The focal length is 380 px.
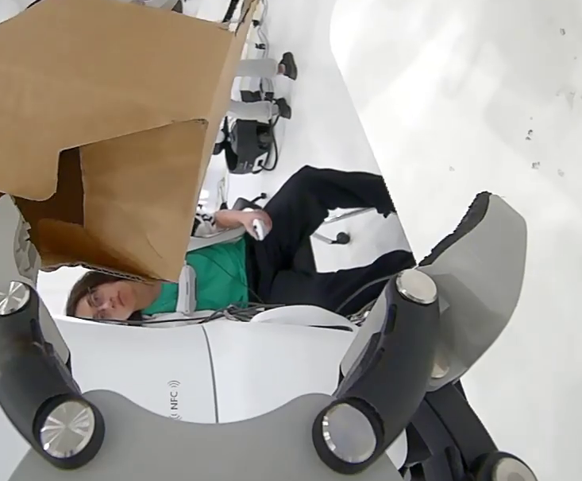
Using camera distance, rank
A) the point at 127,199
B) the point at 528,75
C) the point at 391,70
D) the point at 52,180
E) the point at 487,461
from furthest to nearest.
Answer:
the point at 391,70, the point at 528,75, the point at 127,199, the point at 52,180, the point at 487,461

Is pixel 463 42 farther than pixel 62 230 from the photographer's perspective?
Yes

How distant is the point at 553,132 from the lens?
24.9cm

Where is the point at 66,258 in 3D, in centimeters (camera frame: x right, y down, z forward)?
(-8.4, 0.8, 13.5)

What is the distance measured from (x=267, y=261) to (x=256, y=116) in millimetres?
1998

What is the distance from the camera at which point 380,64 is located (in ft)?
1.412

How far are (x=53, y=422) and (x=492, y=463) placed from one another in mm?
79

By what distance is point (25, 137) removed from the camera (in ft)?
0.322

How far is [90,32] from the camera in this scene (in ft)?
0.364

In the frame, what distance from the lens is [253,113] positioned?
9.719ft

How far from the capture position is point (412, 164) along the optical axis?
1.300 feet

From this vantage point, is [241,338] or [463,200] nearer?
[463,200]

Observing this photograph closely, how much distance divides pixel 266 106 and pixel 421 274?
3.070m

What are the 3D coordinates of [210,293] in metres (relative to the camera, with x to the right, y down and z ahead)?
(-0.272, 0.172, 1.256)

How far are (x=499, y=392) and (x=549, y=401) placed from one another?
1.74 inches

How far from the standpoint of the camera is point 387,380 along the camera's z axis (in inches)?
2.81

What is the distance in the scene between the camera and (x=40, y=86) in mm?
94

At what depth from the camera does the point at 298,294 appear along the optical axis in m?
1.203

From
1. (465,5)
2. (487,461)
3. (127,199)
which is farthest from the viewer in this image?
(465,5)

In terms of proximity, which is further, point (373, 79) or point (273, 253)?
point (273, 253)

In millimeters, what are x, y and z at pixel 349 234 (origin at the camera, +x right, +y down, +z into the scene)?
(259, -27, 1887)

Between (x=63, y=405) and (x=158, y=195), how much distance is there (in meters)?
0.078
